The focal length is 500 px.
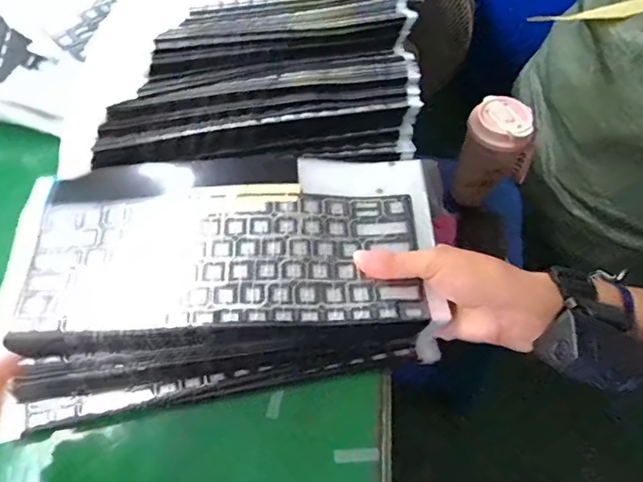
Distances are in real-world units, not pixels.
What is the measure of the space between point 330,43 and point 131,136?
0.801 feet

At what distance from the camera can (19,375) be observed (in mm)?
347

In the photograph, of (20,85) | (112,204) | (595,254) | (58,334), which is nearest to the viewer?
(58,334)

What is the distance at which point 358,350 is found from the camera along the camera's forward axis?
0.377m

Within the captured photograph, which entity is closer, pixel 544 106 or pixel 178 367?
pixel 178 367

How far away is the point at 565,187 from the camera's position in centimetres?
89.0

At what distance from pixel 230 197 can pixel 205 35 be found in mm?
238

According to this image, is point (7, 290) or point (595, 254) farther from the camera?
point (595, 254)

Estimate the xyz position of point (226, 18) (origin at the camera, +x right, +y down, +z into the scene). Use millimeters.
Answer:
(-107, -250, 555)

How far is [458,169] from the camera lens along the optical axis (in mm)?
776

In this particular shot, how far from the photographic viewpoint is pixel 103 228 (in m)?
0.378

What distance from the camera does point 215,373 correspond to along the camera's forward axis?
36.5 centimetres

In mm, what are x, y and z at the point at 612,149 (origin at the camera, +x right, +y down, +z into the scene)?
(438, -137, 753)

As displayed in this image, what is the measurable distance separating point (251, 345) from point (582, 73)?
0.729 metres

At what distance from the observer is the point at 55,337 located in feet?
1.107

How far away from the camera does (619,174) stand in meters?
0.775

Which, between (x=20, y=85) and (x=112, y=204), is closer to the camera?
(x=112, y=204)

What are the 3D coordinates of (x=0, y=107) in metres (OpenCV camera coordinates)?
(-0.319, -0.133, 0.488)

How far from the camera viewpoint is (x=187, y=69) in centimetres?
47.1

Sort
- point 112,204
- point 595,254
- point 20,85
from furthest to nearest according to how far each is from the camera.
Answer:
1. point 595,254
2. point 20,85
3. point 112,204

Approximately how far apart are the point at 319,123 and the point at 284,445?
28.1 cm

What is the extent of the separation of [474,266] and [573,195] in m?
0.660

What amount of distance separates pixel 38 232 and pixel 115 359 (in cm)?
12.2
